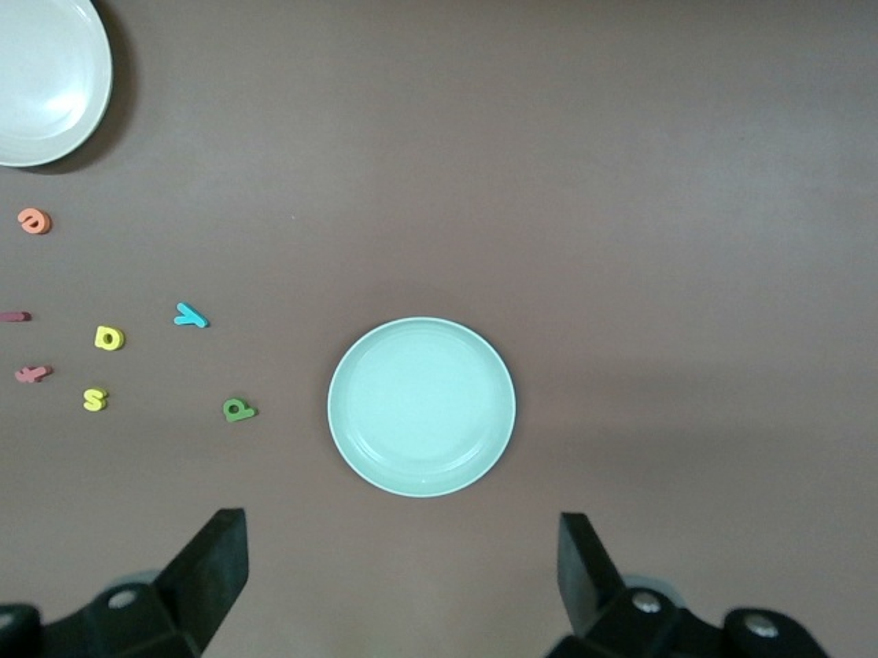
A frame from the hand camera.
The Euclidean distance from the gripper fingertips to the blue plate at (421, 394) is 41.7cm.
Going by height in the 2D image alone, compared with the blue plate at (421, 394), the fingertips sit lower.
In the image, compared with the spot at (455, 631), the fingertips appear higher.
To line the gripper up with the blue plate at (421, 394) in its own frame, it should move 0.8cm left and 5.7cm down.
